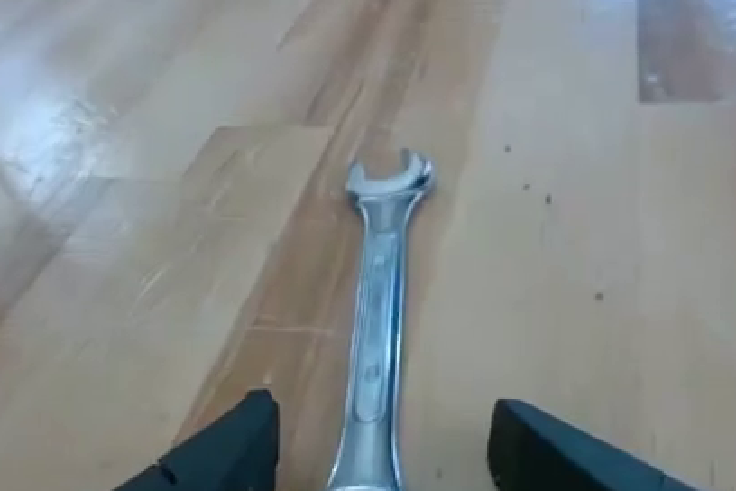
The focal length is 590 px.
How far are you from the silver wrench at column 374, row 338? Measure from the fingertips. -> 2.2 centimeters
